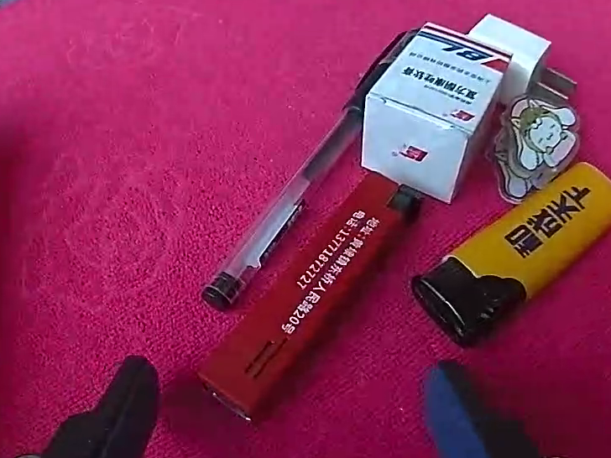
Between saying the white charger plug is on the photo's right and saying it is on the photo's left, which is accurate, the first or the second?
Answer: The first.
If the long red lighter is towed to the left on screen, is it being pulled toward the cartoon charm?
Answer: No.
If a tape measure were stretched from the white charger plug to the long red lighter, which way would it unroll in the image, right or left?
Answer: Left.
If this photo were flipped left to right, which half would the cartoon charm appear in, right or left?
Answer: Left.
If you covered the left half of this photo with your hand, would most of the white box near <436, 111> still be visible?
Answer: Yes.
